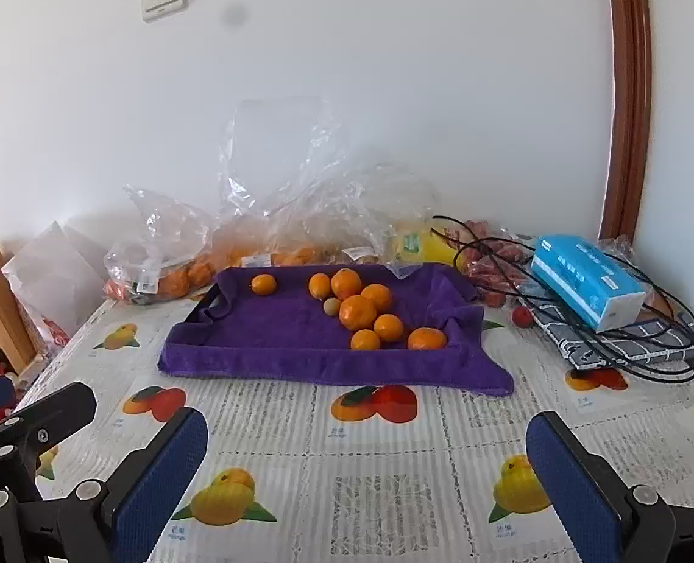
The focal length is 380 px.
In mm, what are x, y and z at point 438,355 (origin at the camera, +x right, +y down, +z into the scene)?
(89, 72, 355)

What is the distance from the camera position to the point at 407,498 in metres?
0.250

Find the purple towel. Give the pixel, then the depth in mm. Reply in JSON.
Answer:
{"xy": [263, 338], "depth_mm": 456}

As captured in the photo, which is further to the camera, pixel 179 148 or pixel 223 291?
pixel 179 148

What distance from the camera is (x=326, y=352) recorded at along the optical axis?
37.0 centimetres

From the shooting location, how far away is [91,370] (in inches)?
16.43

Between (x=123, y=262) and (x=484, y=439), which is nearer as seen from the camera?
(x=484, y=439)

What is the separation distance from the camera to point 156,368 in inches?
16.41

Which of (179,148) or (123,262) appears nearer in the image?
(123,262)

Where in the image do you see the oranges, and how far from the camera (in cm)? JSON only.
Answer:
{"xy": [359, 311], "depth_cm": 43.7}

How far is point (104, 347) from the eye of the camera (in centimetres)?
46.2

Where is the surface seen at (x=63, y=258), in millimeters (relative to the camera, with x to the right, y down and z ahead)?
(-559, -54, 586)

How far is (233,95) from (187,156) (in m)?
0.137

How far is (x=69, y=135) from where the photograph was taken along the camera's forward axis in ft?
1.891

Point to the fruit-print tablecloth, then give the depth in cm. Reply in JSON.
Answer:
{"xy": [391, 499], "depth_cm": 25.1}

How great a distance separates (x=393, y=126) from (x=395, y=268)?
0.256m

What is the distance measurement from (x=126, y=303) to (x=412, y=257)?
48.7cm

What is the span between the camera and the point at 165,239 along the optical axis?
1.645 ft

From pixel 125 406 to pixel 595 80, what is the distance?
86.6 centimetres

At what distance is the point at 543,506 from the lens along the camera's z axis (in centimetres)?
22.0
